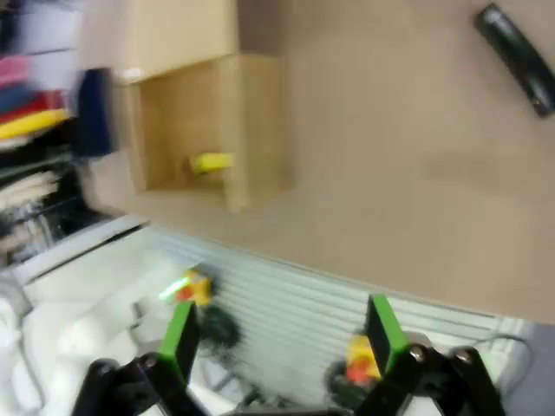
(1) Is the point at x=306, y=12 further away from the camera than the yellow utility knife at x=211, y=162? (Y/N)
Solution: N.
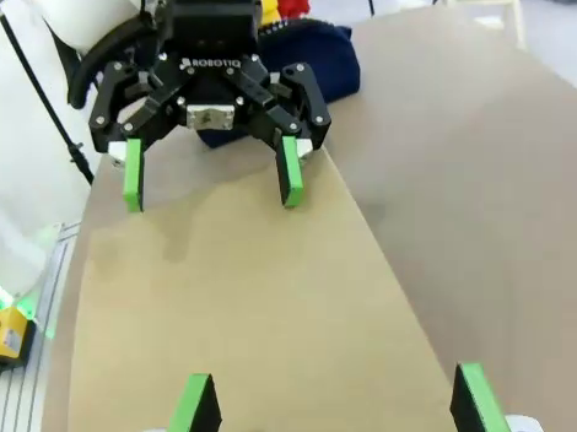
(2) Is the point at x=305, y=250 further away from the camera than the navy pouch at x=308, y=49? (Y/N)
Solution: N.
